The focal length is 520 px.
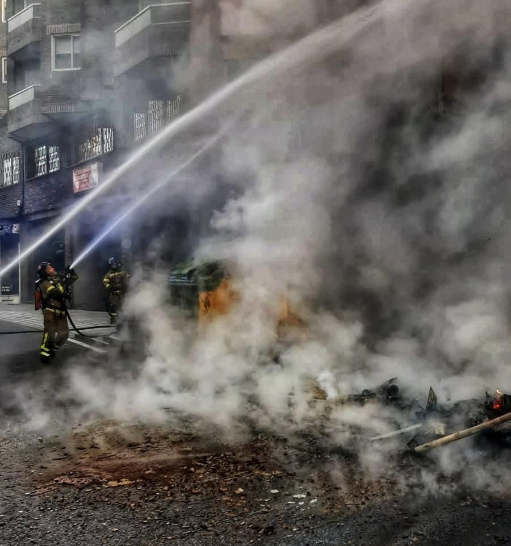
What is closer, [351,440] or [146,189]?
[351,440]

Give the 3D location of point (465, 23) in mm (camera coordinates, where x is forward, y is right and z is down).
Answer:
(4824, 1962, -2334)

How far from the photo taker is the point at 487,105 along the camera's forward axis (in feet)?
15.4

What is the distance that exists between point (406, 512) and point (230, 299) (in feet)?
10.5

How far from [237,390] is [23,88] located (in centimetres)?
1559

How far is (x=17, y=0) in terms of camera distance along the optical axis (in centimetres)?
1650

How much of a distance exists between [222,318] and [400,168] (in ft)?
8.13

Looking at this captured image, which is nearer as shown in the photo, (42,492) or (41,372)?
(42,492)

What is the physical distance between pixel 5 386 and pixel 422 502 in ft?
13.6

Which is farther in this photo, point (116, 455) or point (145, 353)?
point (145, 353)

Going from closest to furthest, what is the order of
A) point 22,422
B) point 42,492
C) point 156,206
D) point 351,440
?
point 42,492 → point 351,440 → point 22,422 → point 156,206

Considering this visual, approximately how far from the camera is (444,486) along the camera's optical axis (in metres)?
2.59

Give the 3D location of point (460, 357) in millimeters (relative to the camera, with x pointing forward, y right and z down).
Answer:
(4215, 1673, 694)

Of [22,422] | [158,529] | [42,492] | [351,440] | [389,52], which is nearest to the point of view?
[158,529]

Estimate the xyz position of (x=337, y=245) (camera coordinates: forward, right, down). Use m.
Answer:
(5.79, 0.92, -0.31)

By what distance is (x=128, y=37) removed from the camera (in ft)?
30.3

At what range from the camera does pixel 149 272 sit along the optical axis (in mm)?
7125

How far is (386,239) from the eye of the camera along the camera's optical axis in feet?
18.2

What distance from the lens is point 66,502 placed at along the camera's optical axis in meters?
2.58

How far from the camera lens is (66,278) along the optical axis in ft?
26.2

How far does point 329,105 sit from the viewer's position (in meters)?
5.71

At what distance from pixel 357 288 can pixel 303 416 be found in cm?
228

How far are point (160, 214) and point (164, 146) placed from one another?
144cm
